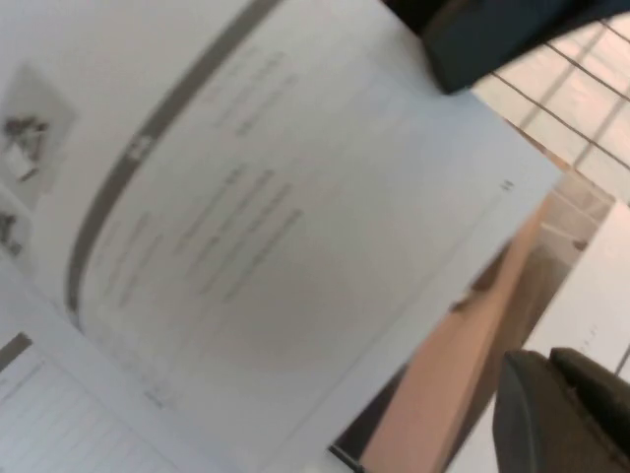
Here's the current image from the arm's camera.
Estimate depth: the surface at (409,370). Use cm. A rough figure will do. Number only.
30
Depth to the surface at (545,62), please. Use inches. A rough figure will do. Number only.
16
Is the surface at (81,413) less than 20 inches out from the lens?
yes
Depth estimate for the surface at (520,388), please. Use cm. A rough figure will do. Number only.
10
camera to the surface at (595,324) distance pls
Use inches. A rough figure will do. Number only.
13
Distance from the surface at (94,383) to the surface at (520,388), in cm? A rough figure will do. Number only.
23
